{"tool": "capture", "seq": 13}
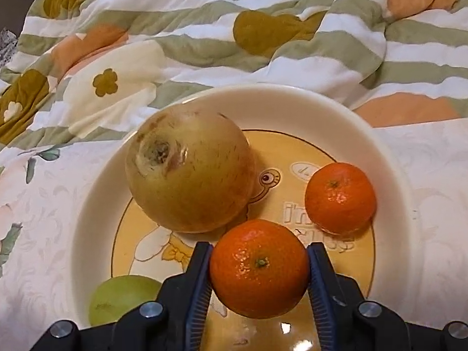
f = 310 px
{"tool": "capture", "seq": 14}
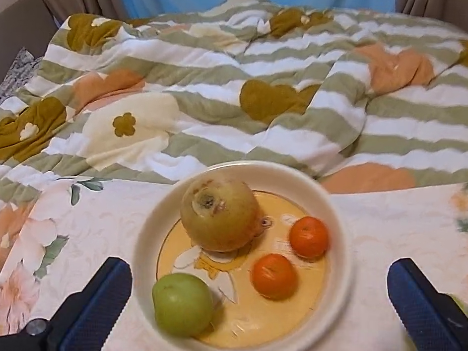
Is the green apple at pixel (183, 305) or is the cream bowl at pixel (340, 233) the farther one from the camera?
Probably the cream bowl.
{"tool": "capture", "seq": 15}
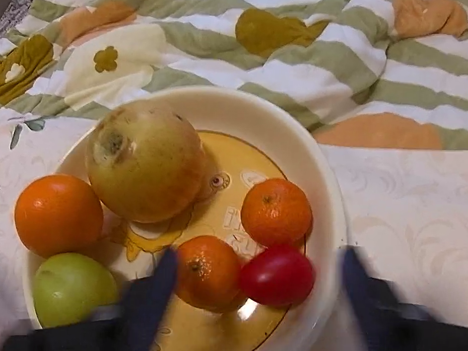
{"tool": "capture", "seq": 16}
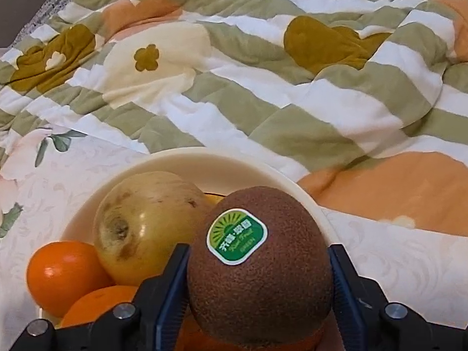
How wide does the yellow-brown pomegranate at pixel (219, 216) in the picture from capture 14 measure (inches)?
2.7 in
